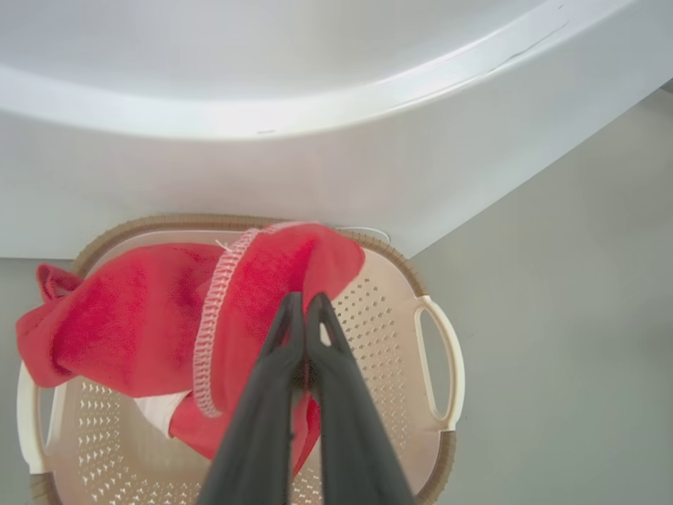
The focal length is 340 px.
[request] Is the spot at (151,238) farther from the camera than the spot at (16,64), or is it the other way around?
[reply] The spot at (151,238)
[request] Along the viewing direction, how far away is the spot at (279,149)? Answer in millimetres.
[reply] 224 millimetres
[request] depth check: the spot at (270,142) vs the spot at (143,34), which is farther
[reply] The spot at (270,142)
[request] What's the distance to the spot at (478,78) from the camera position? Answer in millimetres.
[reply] 197 millimetres
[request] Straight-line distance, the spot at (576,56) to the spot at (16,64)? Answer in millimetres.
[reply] 291 millimetres
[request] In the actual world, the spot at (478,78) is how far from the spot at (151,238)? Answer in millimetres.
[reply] 254 millimetres
